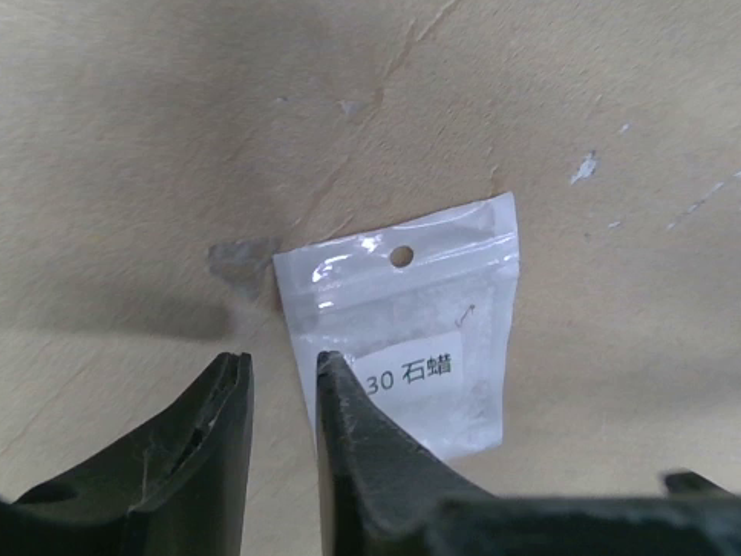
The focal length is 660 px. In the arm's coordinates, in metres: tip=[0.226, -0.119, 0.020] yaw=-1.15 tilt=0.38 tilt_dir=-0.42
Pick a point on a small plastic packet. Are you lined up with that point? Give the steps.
Small plastic packet: at (395, 293)
Going straight down, the gripper lands at: (269, 327)
Offset right in the picture ≈ 0.032 m
Offset up in the picture ≈ 0.004 m
Picture right, in the arm's axes = (cos(yaw), sin(yaw)) = (cos(-1.15), sin(-1.15)) = (0.408, -0.913)
Picture up, in the arm's axes = (-sin(yaw), cos(yaw)) = (0.913, 0.408)
Move = offset right * picture right + offset up * picture up = 0.032 * (0.408, -0.913) + 0.004 * (0.913, 0.408) = (0.017, -0.028) m
Target = tip + move = (0.226, -0.119) + (0.017, -0.028) = (0.243, -0.147) m
Distance to move = sqrt(0.017^2 + (-0.028)^2) = 0.033 m
Lined up (within 0.02 m)? 0.033 >= 0.02, so no
